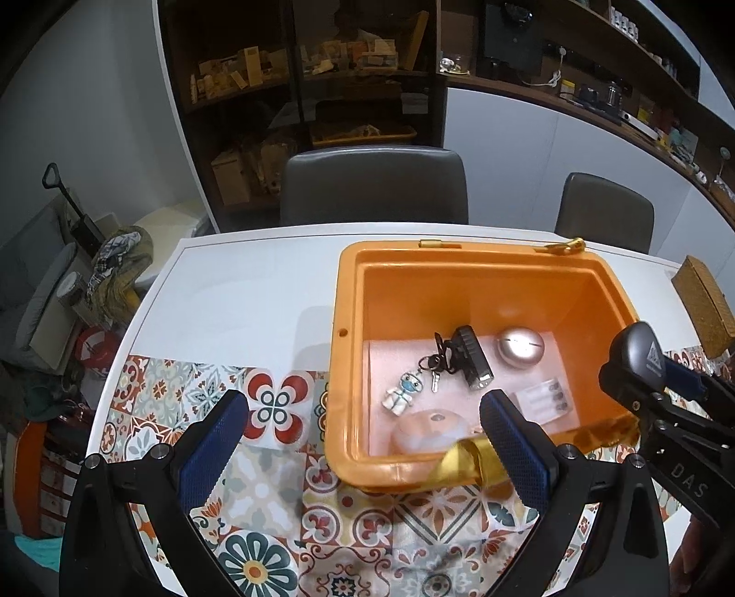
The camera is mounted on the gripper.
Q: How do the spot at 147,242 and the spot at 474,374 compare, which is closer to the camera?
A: The spot at 474,374
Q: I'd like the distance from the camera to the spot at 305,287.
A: About 41.7 cm
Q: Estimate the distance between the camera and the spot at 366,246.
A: About 24.4 cm
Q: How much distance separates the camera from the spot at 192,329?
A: About 37.9 cm
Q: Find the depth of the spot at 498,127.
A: About 64.4 cm
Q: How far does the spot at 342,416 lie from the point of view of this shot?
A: About 15.5 cm
